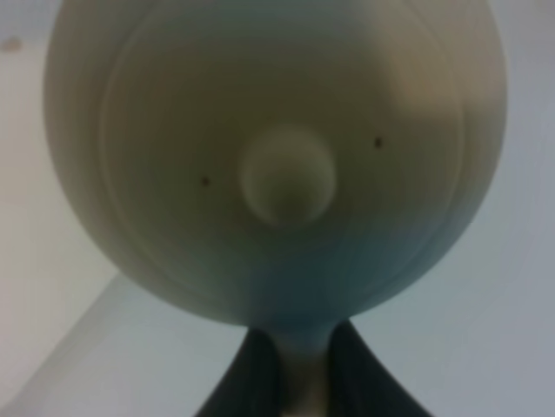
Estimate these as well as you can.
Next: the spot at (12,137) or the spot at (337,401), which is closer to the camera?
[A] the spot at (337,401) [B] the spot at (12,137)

[A]

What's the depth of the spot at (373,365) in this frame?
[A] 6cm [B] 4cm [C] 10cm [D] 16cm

[C]

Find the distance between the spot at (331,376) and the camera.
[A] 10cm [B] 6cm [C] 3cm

[A]

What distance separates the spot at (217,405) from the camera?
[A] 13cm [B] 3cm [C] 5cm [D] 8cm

[D]

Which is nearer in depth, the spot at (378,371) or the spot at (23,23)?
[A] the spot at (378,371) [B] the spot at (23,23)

[A]

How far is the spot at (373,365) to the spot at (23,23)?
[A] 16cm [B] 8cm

[A]

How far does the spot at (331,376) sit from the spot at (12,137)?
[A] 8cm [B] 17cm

[B]

